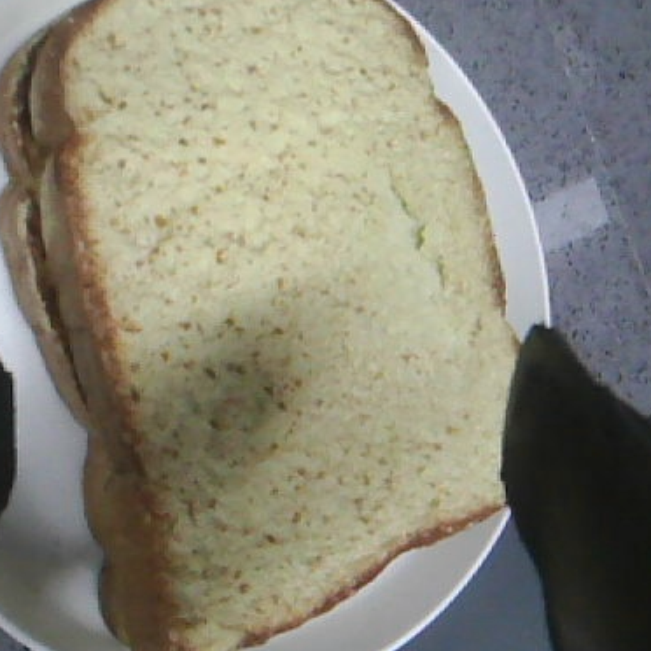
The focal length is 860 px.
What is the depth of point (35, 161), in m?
0.180
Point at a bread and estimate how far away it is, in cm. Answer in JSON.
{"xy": [245, 233], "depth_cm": 18.3}
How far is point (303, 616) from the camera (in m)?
0.175
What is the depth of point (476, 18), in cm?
29.3
